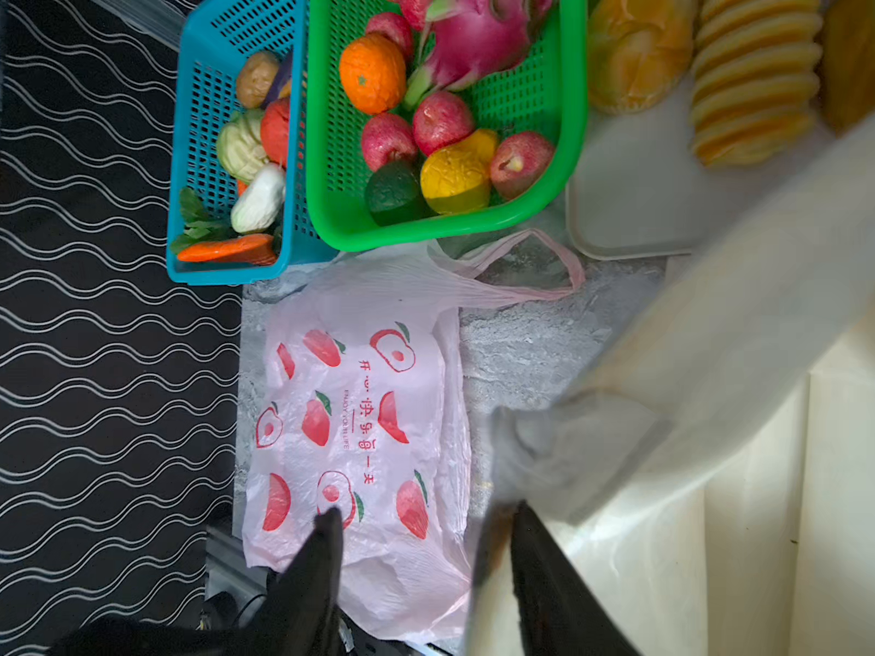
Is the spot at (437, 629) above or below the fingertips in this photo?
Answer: below
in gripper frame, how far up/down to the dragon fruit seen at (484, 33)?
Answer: 5.8 in up
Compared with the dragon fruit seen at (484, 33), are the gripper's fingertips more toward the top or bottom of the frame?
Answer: bottom
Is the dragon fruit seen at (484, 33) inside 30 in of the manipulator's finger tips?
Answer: yes
